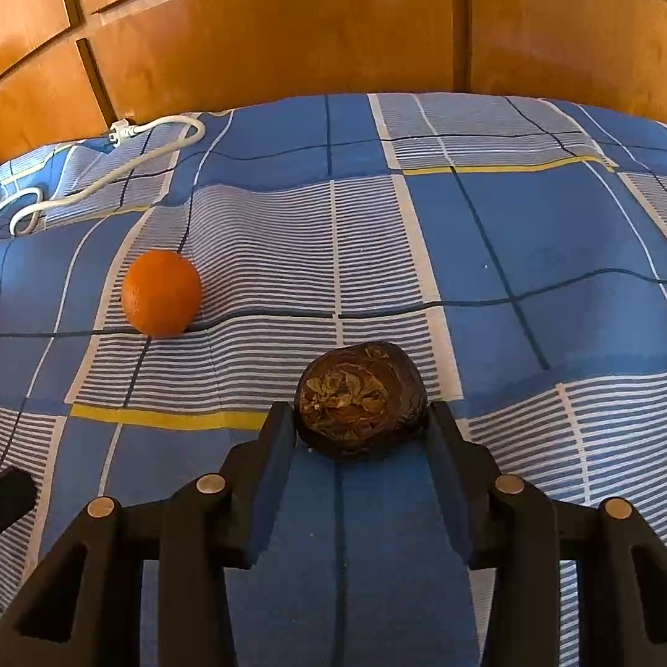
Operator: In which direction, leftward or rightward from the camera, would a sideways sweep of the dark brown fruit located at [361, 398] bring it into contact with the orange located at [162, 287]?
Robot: leftward
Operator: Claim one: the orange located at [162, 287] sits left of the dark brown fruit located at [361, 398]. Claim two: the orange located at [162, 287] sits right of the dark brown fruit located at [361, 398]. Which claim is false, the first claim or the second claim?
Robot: the second claim
